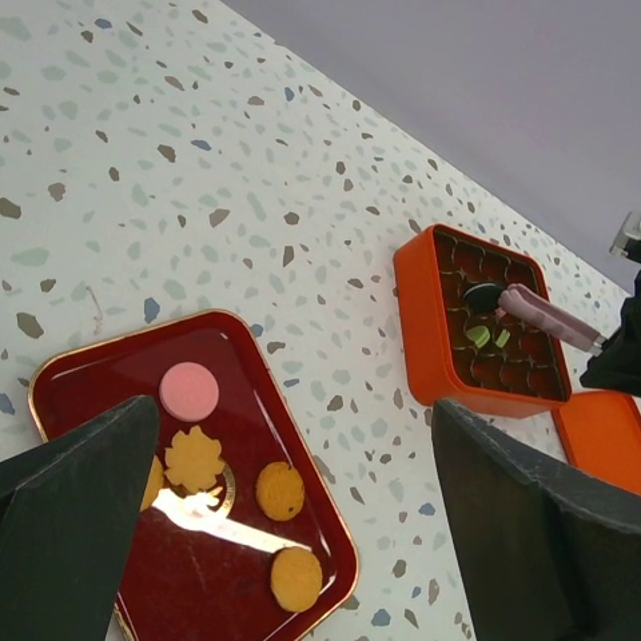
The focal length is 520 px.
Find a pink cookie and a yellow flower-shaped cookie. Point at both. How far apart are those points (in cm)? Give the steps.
Pink cookie: pixel (187, 386), depth ~ 38.6 cm
Yellow flower-shaped cookie: pixel (194, 461), depth ~ 36.0 cm
Offset in the image plane ~ 5.0 cm
Depth offset = 38.6 - 36.0 = 2.6 cm
Straight-line distance = sqrt(offset in the image plane**2 + depth offset**2) = sqrt(5.0**2 + 2.6**2) = 5.6 cm
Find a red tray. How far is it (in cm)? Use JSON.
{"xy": [194, 584], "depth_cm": 34.0}
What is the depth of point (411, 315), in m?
0.530
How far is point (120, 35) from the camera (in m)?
0.492
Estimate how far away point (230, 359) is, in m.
0.421
